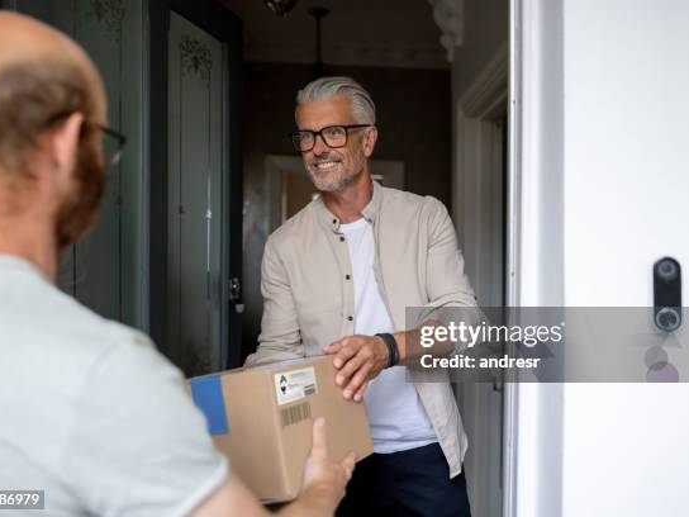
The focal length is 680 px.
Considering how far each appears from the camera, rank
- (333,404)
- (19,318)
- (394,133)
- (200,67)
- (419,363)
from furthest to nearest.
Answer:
(394,133) → (200,67) → (419,363) → (333,404) → (19,318)

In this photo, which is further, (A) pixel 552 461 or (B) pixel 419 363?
(B) pixel 419 363

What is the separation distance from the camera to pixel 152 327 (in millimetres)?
2357

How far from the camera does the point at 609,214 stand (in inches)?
52.9

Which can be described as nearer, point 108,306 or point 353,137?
point 353,137

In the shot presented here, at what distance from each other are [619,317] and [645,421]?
213mm

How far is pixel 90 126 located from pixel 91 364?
257 millimetres

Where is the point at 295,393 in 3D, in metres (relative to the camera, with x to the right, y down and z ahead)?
(-0.08, 0.23, 1.17)

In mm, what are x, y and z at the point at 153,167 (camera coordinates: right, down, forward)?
(-659, -313, 2337)

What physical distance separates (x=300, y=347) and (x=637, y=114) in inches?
41.5

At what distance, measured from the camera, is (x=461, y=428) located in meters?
1.90

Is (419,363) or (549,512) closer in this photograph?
(549,512)

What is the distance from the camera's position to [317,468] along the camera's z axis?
1.03 metres

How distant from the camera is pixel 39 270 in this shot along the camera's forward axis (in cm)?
71

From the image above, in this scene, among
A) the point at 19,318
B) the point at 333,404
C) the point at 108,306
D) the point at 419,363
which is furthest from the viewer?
the point at 108,306

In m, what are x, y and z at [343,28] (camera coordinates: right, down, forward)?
(0.00, -1.64, 4.86)

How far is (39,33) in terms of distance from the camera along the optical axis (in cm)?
68

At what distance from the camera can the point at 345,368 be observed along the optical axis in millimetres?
1314

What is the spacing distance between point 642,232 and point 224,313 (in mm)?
1922

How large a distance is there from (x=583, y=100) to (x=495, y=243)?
6.31ft

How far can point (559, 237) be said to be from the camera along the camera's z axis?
137 cm

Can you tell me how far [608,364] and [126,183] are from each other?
166cm

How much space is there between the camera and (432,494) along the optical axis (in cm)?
180
